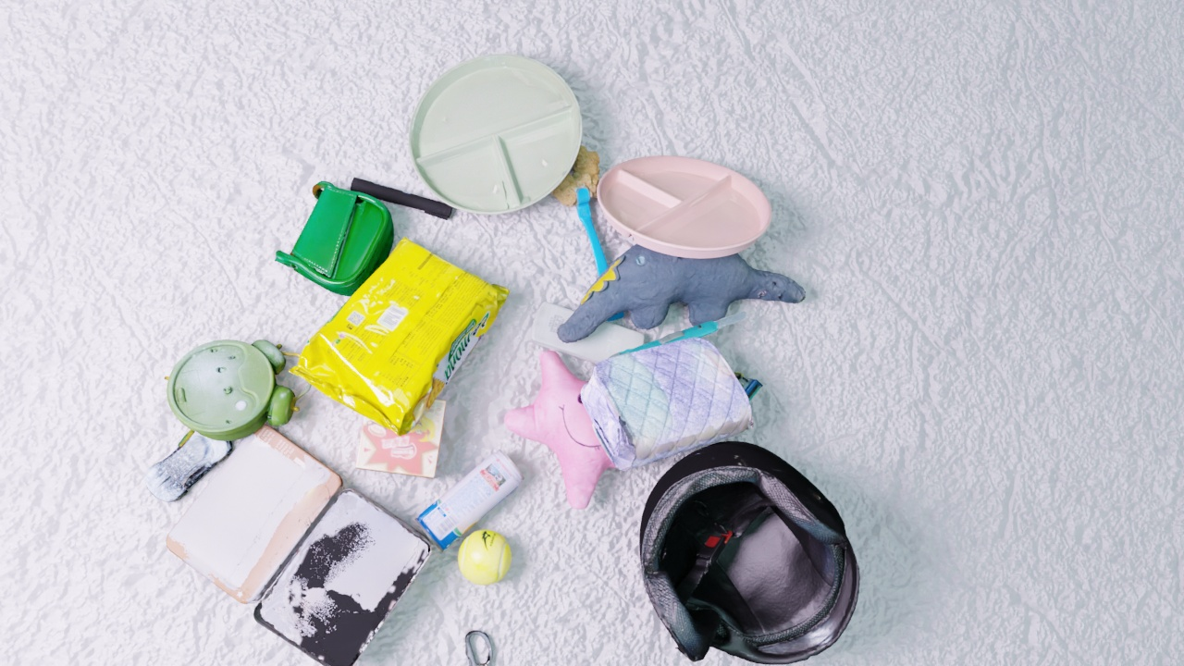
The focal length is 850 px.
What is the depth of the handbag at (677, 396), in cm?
104.7
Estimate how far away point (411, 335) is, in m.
0.98
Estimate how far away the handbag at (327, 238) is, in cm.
106.4
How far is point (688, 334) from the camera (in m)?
1.10
